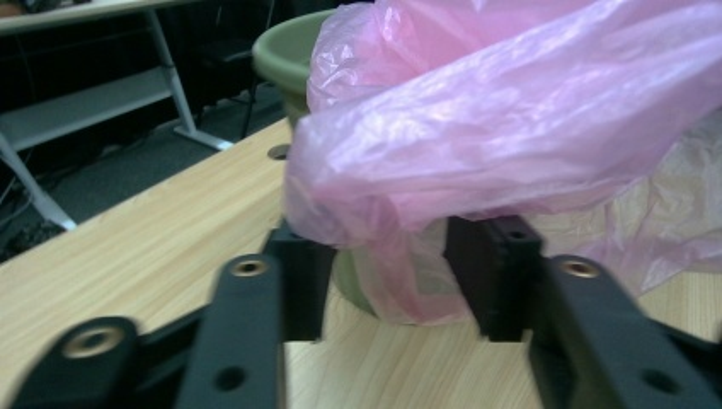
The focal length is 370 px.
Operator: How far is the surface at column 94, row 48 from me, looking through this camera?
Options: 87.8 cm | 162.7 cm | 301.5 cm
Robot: 162.7 cm
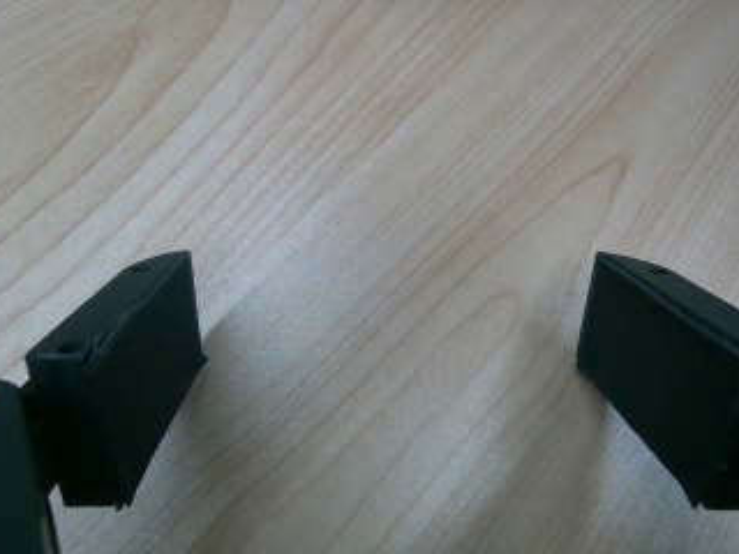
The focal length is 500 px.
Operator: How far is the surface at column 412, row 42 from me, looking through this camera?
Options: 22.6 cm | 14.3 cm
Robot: 14.3 cm
